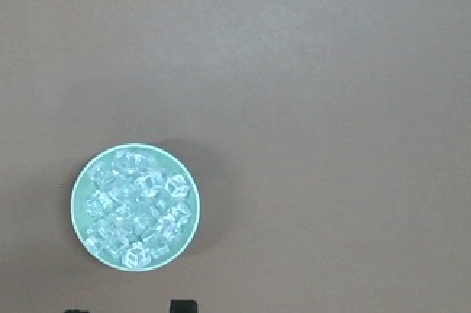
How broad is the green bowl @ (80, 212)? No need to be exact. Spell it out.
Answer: fourteen centimetres
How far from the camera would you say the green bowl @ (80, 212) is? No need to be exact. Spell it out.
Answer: sixty centimetres
